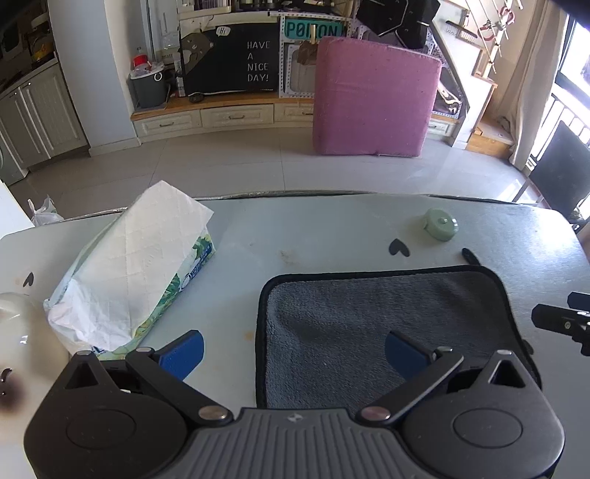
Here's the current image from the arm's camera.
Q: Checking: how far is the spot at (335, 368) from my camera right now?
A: 22.6 cm
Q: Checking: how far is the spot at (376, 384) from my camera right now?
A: 21.9 cm
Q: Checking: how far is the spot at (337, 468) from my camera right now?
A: 4.6 cm
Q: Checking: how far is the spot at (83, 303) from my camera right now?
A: 17.7 cm
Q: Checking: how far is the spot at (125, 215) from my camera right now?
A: 21.5 cm
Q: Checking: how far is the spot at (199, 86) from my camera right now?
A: 142.3 cm
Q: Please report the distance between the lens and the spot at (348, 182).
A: 147.6 cm
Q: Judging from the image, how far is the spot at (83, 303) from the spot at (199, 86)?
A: 178.8 cm
